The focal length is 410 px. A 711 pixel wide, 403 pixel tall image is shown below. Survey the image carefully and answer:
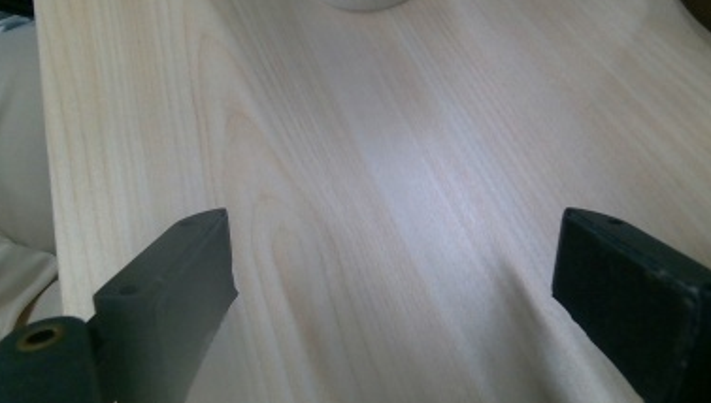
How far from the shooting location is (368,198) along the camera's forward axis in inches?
5.25

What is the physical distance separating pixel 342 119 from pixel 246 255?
0.058 m

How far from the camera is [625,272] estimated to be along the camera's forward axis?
7.3 cm

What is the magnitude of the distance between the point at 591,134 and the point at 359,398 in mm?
111

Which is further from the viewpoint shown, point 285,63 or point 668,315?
point 285,63

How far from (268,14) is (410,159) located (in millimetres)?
90

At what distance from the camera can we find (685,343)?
0.205ft

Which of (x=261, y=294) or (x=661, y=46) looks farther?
(x=661, y=46)

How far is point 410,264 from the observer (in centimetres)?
12.3

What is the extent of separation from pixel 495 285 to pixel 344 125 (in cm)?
7.3

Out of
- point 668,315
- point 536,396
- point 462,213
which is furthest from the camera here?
point 462,213

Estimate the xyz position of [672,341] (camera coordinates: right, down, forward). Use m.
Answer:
(0.050, 0.022, 0.064)

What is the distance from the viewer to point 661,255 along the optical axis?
0.234 feet

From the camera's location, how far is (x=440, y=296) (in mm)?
119

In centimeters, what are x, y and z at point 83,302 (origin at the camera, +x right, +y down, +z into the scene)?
(-8.4, 3.1, 12.6)

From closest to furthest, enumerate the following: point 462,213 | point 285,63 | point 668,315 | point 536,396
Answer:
point 668,315 → point 536,396 → point 462,213 → point 285,63

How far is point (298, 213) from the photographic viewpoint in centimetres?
13.3

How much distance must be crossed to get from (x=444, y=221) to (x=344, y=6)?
0.329ft

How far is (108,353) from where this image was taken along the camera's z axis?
6.4 cm

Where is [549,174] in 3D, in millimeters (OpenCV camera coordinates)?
(62, -9, 131)

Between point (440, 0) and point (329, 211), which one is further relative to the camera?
point (440, 0)

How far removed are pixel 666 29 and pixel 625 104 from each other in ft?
0.127

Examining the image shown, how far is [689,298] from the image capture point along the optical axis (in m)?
0.061
